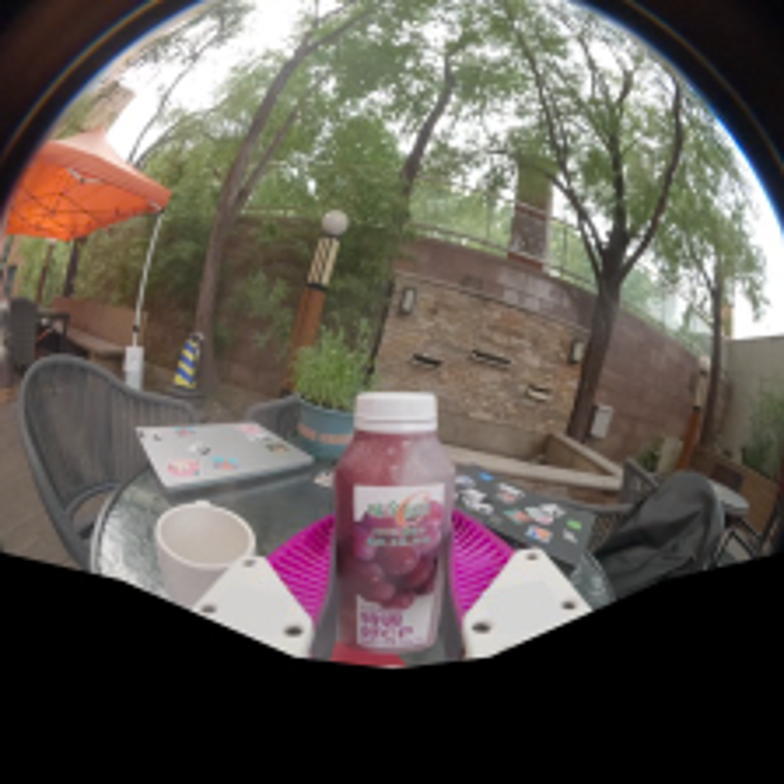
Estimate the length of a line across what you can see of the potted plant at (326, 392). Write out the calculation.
Real size ≈ 13.2 cm
Edges: (299, 392), (358, 392)
Size in the image = 358 − 299 = 59 px
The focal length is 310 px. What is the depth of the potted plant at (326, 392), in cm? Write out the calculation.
Depth = focal length × real size ÷ size in the image = 310 × 13.2 ÷ 59 = 69.4 cm
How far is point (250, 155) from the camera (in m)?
2.251
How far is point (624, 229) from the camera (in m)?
2.588
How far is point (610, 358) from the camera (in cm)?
325.0
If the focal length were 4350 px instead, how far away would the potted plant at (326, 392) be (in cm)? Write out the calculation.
Depth = focal length × real size ÷ size in the image = 4350 × 13.2 ÷ 59 = 973.2 cm
